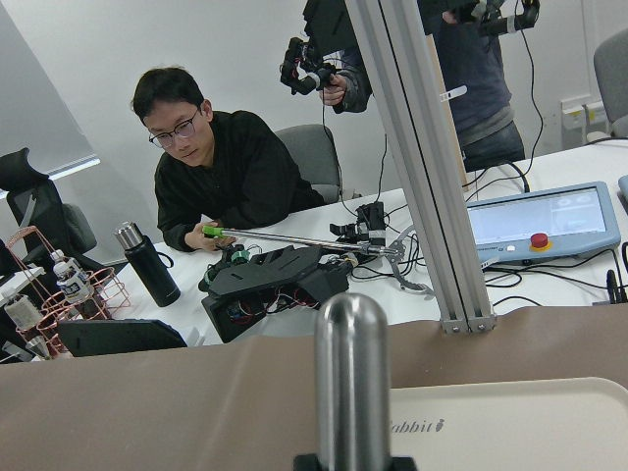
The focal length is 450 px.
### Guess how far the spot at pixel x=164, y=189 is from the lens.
Approximately 149.2 cm

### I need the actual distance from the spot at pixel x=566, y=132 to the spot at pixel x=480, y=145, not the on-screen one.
Approximately 118.2 cm

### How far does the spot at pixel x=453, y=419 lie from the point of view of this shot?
Approximately 51.3 cm

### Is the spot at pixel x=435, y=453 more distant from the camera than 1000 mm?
No

